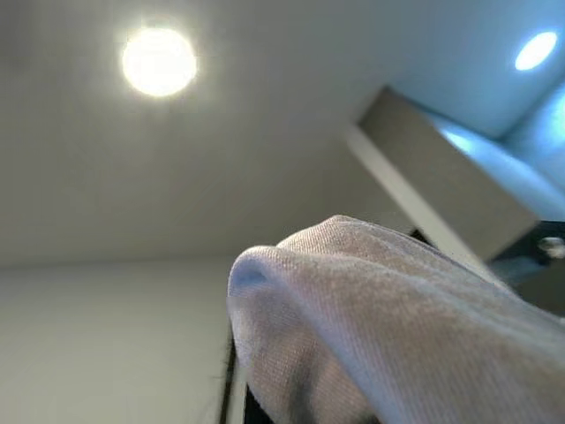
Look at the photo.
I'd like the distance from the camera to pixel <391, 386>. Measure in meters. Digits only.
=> 0.07
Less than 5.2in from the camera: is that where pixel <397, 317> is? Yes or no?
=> Yes
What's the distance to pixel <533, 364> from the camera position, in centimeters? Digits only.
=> 7
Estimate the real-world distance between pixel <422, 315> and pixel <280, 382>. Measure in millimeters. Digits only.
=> 36
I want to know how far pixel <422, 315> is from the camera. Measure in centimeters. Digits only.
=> 8
